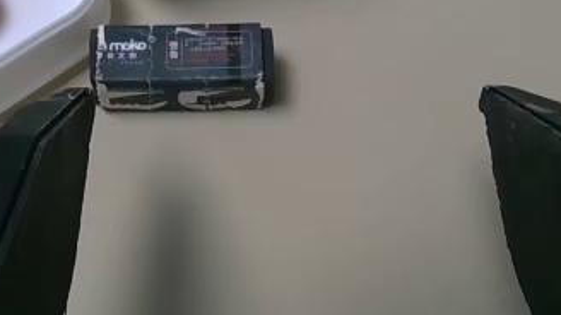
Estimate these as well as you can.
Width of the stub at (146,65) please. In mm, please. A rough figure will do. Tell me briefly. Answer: 20 millimeters
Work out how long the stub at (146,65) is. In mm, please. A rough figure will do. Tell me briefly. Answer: Probably 41 millimeters.
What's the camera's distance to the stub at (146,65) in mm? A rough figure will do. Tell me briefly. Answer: Maybe 151 millimeters.
